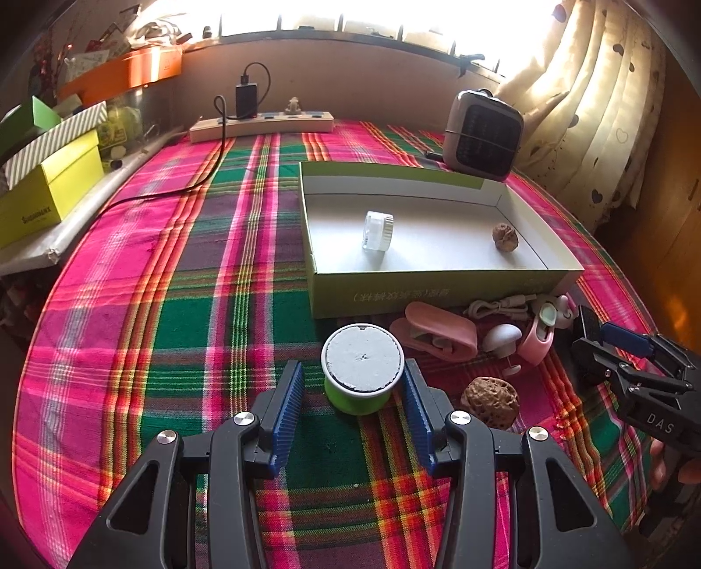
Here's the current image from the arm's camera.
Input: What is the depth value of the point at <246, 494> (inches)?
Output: Depth: 1.9 in.
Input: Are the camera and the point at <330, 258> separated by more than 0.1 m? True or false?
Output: true
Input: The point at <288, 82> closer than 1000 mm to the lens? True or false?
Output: true
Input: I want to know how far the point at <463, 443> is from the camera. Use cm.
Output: Somewhere near 6.6 cm.
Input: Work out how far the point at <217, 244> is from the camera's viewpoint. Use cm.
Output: Looks like 18.5 cm.
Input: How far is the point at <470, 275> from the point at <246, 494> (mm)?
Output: ~147 mm
